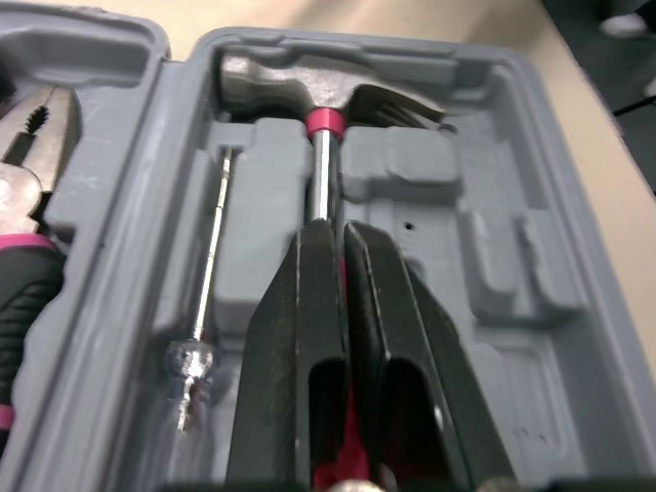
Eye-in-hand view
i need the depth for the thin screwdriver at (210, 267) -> The thin screwdriver at (210, 267) is at a depth of 10.3 centimetres.
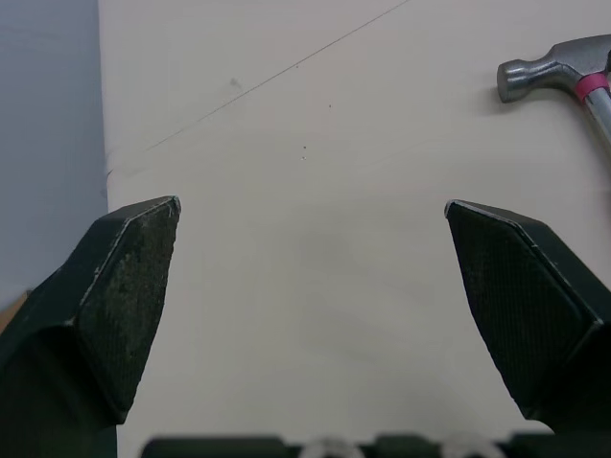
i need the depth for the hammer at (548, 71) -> The hammer at (548, 71) is at a depth of 19.1 centimetres.
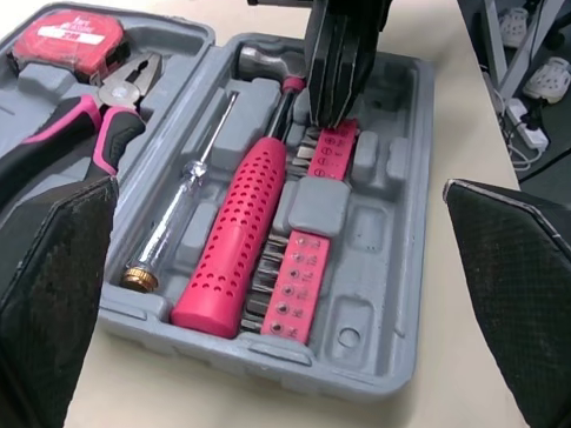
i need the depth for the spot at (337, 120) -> The spot at (337, 120) is at a depth of 22.3 centimetres.
